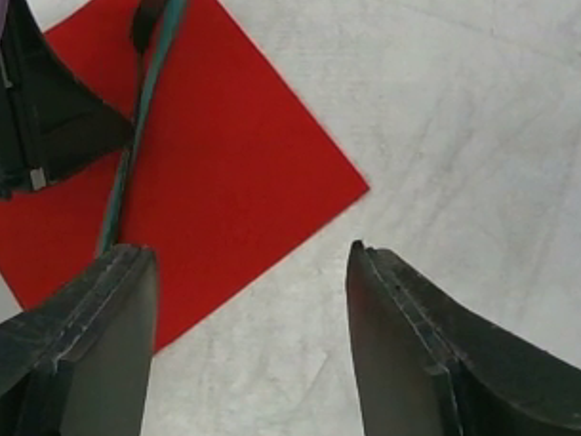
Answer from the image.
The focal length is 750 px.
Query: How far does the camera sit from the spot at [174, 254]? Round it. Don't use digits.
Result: Forty-two centimetres.
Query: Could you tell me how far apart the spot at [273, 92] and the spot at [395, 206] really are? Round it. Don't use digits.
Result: Nine centimetres.
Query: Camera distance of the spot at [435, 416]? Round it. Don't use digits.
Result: Nine centimetres.
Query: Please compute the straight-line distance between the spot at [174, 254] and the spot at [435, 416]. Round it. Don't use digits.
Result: Thirty-four centimetres.
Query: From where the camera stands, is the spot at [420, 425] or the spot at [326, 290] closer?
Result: The spot at [420, 425].
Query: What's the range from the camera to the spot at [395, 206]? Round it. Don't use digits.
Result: Forty-one centimetres.
